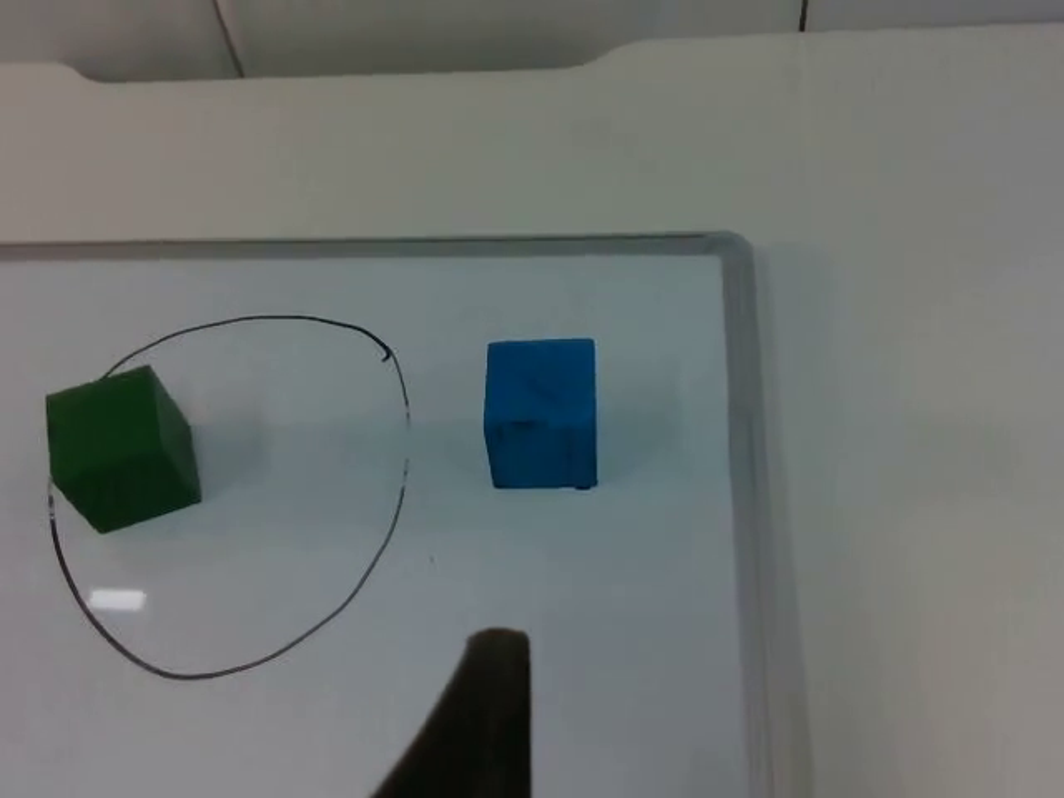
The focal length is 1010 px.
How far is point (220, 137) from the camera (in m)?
0.66
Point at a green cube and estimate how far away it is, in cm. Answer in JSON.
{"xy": [122, 446], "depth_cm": 44.6}
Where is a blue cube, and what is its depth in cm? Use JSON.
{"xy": [541, 414], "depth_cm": 43.6}
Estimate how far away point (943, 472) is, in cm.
46.6
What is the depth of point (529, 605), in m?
0.44
